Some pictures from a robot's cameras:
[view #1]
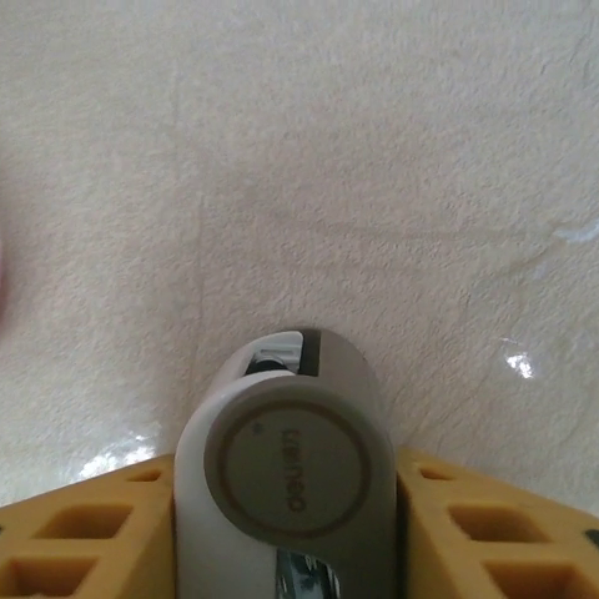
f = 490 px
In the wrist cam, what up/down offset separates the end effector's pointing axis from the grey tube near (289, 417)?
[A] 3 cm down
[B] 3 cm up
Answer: B
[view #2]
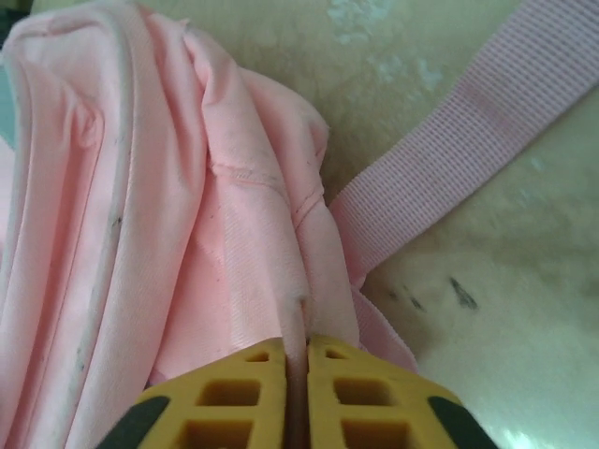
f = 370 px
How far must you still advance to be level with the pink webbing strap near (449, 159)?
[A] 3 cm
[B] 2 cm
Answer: A
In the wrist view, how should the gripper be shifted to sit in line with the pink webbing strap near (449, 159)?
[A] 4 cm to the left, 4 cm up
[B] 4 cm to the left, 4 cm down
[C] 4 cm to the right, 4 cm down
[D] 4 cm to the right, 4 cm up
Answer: D
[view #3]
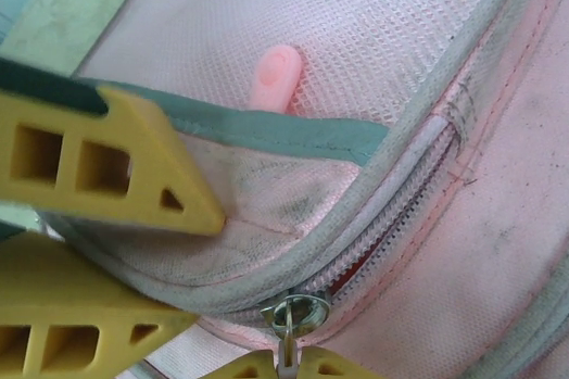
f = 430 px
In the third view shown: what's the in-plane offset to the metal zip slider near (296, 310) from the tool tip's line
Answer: 0 cm to the right, 2 cm up
